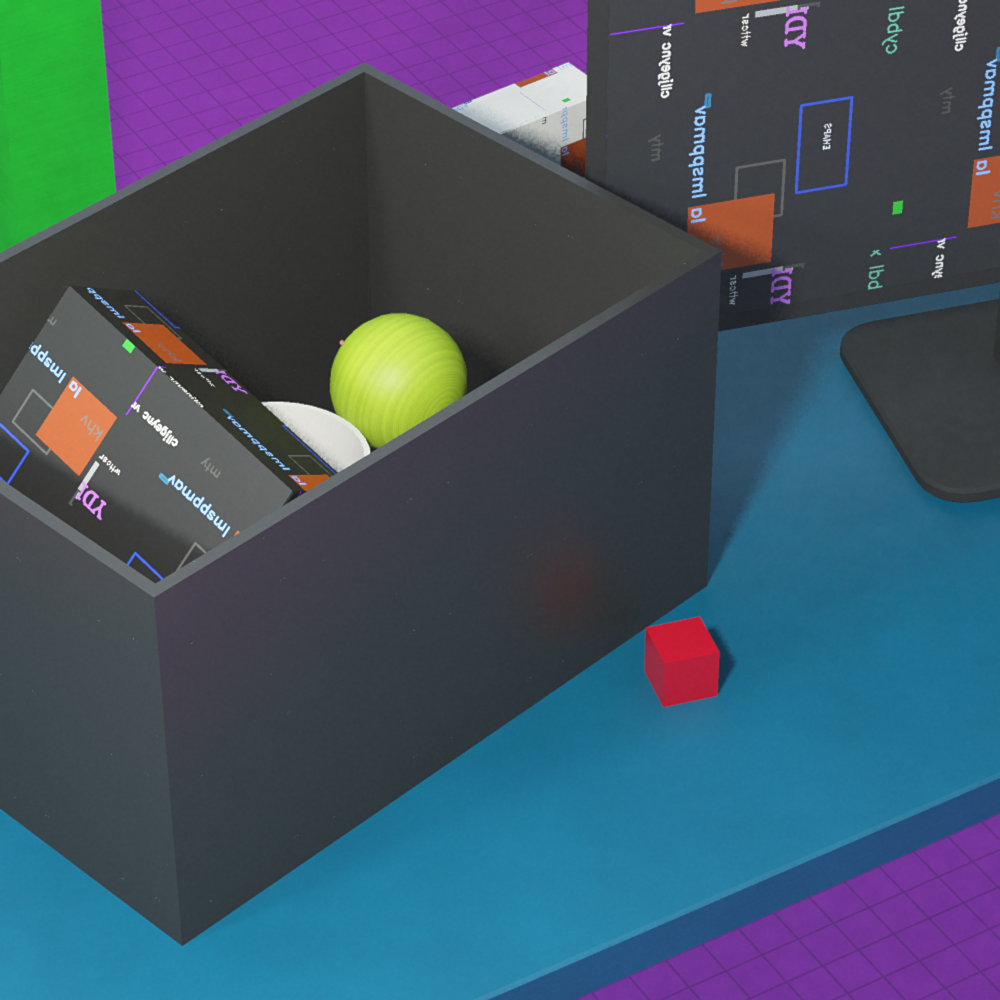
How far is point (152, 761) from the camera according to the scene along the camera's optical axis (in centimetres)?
166.3

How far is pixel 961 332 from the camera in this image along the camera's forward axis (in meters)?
2.107

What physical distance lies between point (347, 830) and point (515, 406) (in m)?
0.234

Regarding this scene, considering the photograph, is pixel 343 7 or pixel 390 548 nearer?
pixel 390 548

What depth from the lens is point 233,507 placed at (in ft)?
5.471

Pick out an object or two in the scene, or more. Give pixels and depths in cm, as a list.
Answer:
- cube [681,661]: 184.6 cm

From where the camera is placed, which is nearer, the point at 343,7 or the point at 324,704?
the point at 324,704

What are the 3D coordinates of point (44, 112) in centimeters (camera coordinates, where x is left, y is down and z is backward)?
(41.1, -34.9, -322.0)

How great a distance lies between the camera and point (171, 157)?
12.847ft

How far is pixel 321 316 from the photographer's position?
200.6 cm

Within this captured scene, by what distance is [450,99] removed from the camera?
13.149 feet

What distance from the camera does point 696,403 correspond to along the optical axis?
1.850 meters

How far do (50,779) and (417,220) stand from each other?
0.403 m

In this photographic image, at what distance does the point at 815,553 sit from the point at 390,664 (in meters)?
0.314

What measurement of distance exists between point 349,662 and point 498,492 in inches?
4.44

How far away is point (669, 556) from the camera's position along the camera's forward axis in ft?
6.226

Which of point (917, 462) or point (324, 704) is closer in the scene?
point (324, 704)

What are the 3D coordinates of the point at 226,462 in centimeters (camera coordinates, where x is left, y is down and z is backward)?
(12.8, -1.8, -166.9)
